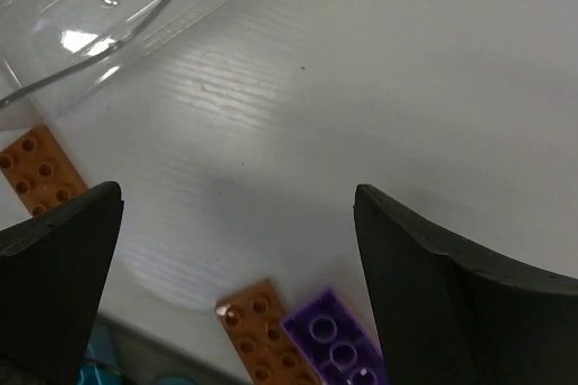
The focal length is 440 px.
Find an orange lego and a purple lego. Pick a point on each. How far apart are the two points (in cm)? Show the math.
Orange lego: pixel (35, 163), depth ≈ 23.5 cm
Purple lego: pixel (324, 328), depth ≈ 21.3 cm
Gap across the image ≈ 17.1 cm
Depth gap = 23.5 - 21.3 = 2.2 cm
Total distance = √(gap across the image² + depth gap²) = √(17.1² + 2.2²) = 17.2 cm
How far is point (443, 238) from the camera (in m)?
0.095
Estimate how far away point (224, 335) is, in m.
0.238
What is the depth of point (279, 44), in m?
0.228
